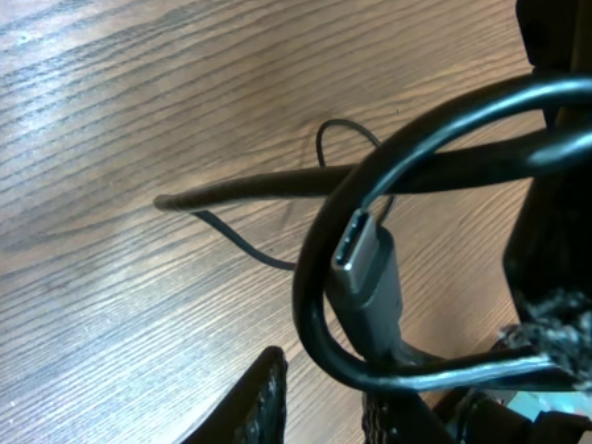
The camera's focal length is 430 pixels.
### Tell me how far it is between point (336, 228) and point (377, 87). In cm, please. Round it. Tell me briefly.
The distance separating point (336, 228) and point (377, 87) is roughly 35 cm.

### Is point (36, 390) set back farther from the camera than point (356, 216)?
Yes.

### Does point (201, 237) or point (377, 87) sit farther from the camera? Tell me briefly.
Checking point (201, 237) against point (377, 87), the farther from the camera turns out to be point (377, 87).

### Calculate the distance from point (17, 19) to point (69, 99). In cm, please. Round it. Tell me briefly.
Straight-line distance, point (17, 19) to point (69, 99): 4 cm.

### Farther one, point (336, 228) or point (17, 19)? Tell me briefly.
Comparing how far point (336, 228) and point (17, 19) are from the camera, the farther is point (17, 19).

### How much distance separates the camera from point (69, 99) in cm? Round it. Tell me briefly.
Seen from the camera, point (69, 99) lies at a depth of 25 cm.

